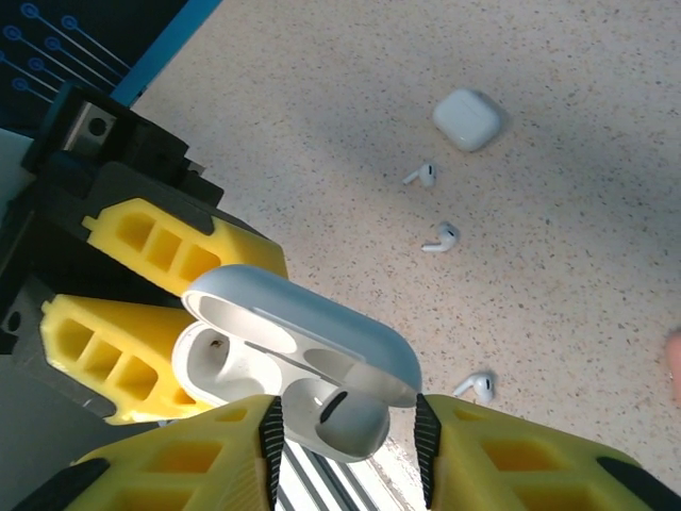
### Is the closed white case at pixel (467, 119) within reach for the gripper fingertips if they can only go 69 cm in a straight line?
yes

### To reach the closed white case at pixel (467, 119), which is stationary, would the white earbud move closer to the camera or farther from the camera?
farther

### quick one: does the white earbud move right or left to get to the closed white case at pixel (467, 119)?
right

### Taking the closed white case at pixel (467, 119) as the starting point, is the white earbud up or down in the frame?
down

